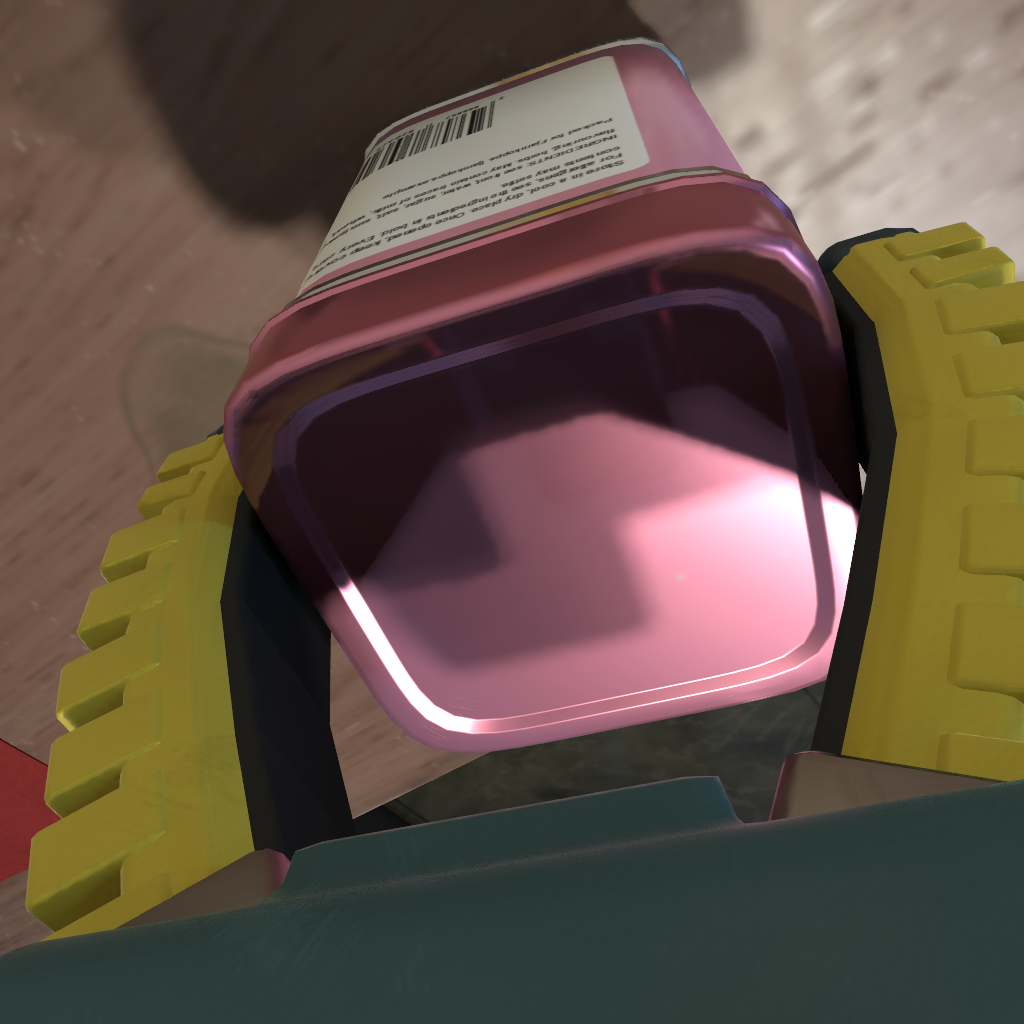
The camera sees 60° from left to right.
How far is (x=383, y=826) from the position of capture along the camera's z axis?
5.798 ft

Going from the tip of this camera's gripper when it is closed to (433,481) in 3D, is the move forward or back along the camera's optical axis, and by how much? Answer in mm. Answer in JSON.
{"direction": "back", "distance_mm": 25}

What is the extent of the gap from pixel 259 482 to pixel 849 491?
0.075 meters

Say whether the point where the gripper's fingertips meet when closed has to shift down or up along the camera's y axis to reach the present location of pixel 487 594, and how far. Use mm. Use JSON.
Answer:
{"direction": "down", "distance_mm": 26}

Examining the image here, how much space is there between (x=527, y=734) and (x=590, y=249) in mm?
79

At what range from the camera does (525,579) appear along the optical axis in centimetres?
12.4

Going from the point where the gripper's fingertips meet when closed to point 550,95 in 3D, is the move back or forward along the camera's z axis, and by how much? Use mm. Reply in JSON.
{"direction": "forward", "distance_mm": 27}

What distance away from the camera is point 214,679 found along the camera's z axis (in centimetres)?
9.4

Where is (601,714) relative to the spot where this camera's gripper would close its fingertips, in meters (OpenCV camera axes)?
(0.007, 0.046, 0.000)

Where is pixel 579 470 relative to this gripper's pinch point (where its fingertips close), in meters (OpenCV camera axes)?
(0.001, 0.009, -0.027)

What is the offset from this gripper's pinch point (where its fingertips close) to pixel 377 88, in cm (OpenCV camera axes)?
(-3.7, -7.8, 5.7)

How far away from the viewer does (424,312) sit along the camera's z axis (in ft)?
0.330

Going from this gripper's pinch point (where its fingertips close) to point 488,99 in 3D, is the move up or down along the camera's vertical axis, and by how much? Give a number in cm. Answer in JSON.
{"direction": "up", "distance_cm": 6.9}

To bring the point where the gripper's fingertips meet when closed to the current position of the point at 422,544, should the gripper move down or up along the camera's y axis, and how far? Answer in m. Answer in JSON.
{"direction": "down", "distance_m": 0.019}

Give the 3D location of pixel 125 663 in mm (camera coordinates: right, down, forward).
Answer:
(-43, 17, 98)

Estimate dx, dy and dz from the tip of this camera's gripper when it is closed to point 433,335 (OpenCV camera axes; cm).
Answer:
(-1.6, -0.5, -3.8)

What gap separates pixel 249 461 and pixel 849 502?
3.00 inches

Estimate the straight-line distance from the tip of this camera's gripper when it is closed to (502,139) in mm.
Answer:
52

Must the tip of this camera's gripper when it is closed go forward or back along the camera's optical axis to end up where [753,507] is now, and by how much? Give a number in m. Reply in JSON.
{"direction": "back", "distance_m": 0.023}

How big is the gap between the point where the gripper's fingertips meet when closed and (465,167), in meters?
0.045
